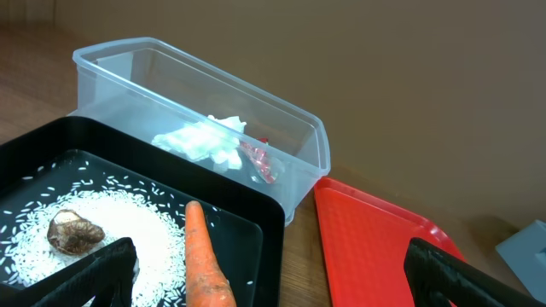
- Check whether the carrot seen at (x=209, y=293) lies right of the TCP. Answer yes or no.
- No
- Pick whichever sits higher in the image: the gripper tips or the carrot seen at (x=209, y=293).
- The gripper tips
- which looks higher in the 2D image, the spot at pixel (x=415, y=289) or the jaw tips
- The jaw tips
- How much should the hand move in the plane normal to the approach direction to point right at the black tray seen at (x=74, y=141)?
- Left by 0.227 metres; down by 0.052 metres
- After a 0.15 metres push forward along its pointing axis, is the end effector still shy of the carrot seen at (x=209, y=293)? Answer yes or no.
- No
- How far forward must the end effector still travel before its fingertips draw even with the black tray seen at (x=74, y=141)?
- ~0.216 metres
